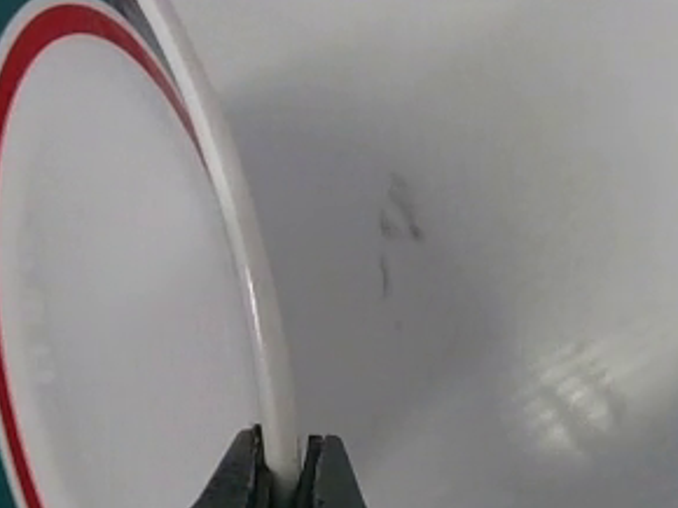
Q: distance between point [61, 188] and point [419, 359]? Answer in centimeters.
Around 14.3 cm

Q: distance between point [368, 118] and point [403, 78]? Answer in centimeters.
Around 1.8 cm

Q: distance between point [613, 392] and point [414, 270]? Answer in centimeters.
Around 7.5 cm

Could you estimate how far point [613, 392] is from the camera? Answer in centimeters.
Around 28.2 cm

So how far away from us is point [419, 359] in this picture? Answer in centimeters.
Around 30.2 cm

Give the depth of point [403, 78] relative to the camera. Answer in centimeters.
Around 32.3 cm

